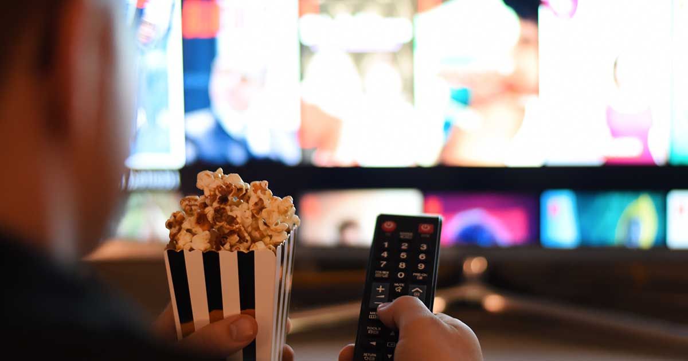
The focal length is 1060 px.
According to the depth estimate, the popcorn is 75.2 centimetres from the camera.
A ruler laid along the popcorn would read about 9.3 centimetres.
